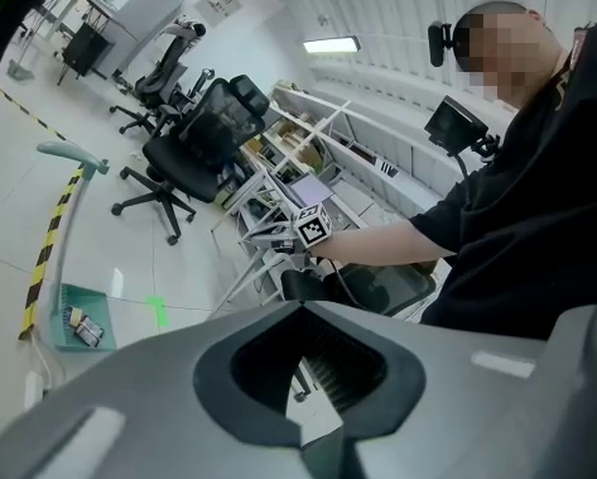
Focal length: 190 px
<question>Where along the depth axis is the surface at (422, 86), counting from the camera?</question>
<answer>~5.5 ft</answer>
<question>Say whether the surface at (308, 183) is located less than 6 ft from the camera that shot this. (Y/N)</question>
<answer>Y</answer>
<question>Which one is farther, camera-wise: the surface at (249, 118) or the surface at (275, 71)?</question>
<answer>the surface at (275, 71)</answer>
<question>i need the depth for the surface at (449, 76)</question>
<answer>~4.4 ft</answer>
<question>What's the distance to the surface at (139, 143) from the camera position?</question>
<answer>~4.7 ft</answer>
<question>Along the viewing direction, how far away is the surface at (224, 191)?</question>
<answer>~6.8 ft</answer>
